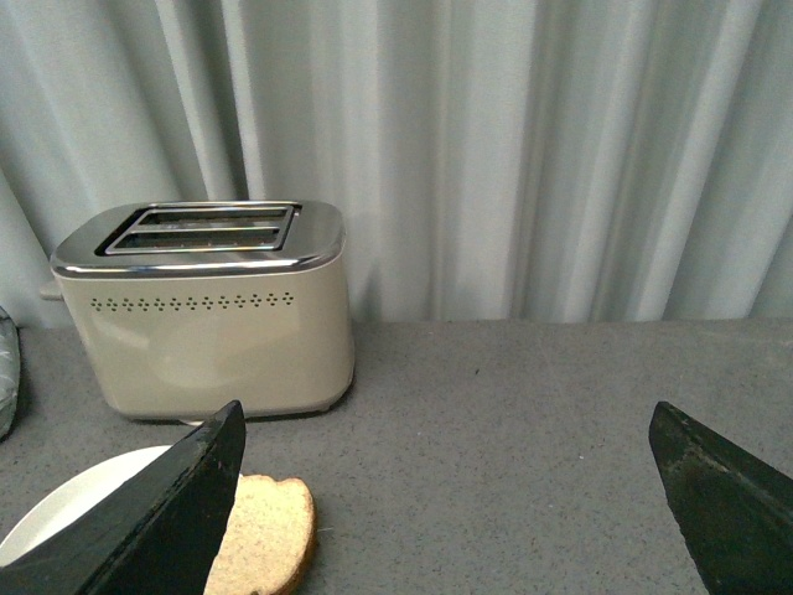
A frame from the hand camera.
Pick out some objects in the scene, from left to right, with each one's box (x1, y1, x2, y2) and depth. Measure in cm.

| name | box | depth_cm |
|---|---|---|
| white plate | [0, 446, 170, 566] | 41.0 |
| silver object | [0, 307, 20, 438] | 58.3 |
| beige toaster | [51, 202, 354, 419] | 41.5 |
| silver object | [51, 201, 344, 279] | 44.3 |
| bread slice | [204, 476, 316, 595] | 34.3 |

